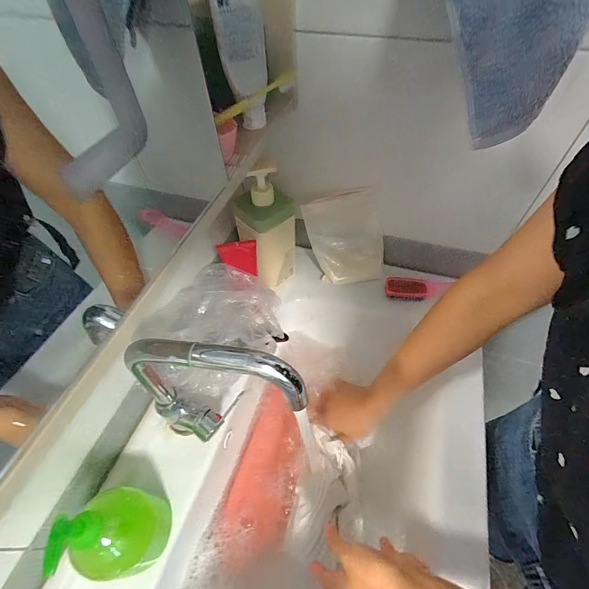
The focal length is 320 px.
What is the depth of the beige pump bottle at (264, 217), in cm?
54.8
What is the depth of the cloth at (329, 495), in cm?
47.3
